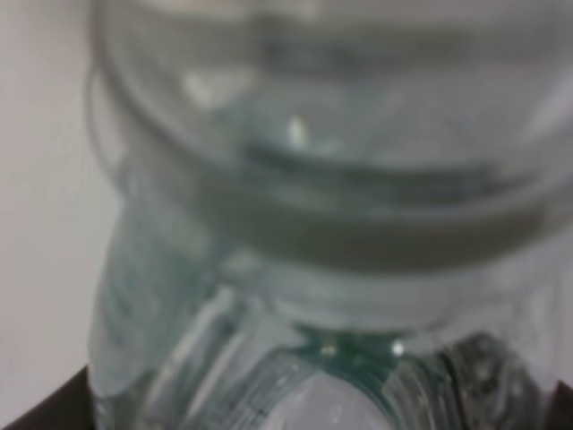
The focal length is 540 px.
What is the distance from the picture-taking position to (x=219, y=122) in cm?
24.4

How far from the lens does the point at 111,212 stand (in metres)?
0.254

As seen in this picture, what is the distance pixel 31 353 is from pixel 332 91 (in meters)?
0.193

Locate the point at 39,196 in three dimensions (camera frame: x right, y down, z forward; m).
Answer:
(-0.094, -0.008, 0.209)

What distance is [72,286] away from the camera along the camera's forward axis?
26.4cm

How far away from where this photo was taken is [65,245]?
24.0 cm

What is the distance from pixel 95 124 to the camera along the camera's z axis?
0.690ft

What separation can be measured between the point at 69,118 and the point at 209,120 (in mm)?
63

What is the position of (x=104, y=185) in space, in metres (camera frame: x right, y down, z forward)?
(-0.079, -0.014, 0.238)

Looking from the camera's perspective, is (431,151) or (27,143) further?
(431,151)

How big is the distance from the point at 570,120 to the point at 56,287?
0.260 metres

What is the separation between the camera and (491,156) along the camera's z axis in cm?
26.3

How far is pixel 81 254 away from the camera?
0.835 feet

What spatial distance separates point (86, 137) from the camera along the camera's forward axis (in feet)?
0.693

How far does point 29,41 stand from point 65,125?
3.9cm

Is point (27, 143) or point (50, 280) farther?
point (50, 280)
